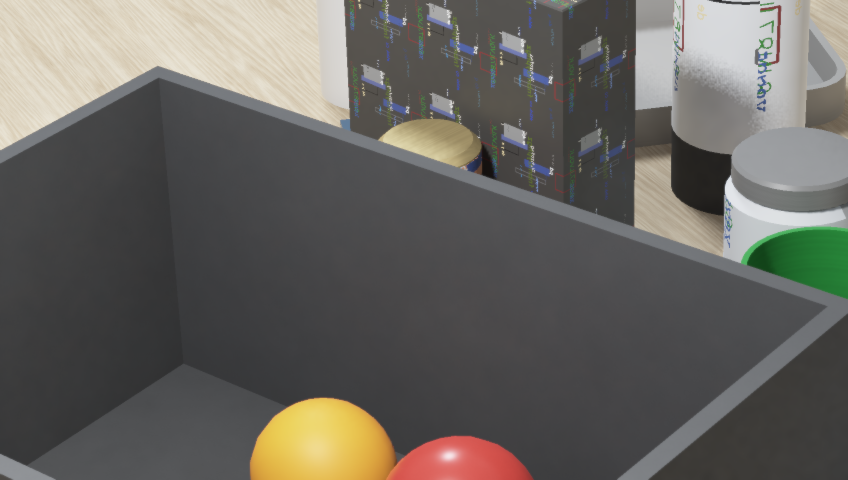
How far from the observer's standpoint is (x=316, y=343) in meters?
1.381

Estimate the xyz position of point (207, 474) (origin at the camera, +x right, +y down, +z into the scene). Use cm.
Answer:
(-10.6, 11.5, 136.5)

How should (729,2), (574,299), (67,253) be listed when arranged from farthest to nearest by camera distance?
1. (729,2)
2. (67,253)
3. (574,299)

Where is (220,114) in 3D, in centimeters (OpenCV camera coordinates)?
(-9.9, -6.1, 135.4)

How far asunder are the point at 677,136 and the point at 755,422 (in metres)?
0.481

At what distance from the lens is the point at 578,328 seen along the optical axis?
1262 millimetres

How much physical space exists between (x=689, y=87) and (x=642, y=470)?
52.5 cm

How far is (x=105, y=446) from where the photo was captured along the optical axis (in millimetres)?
1389

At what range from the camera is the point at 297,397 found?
140.7cm

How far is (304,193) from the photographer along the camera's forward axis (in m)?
1.340

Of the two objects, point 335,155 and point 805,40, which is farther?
point 805,40

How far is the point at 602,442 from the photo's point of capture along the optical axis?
128.3cm

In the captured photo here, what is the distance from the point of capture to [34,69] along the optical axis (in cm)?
177.2

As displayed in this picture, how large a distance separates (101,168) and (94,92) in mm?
391

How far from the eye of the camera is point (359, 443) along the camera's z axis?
127.5 centimetres

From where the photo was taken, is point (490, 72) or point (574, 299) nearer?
point (574, 299)

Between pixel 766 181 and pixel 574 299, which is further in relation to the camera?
pixel 766 181

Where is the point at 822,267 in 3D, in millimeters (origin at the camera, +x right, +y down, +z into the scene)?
(196, 14, 1365)

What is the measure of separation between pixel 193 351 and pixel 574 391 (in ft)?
0.824

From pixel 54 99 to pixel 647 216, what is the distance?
1.299 ft

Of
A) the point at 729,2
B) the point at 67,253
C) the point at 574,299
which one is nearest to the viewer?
the point at 574,299

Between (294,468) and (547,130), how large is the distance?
22.0 centimetres

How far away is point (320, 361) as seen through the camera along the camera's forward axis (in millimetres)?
1384
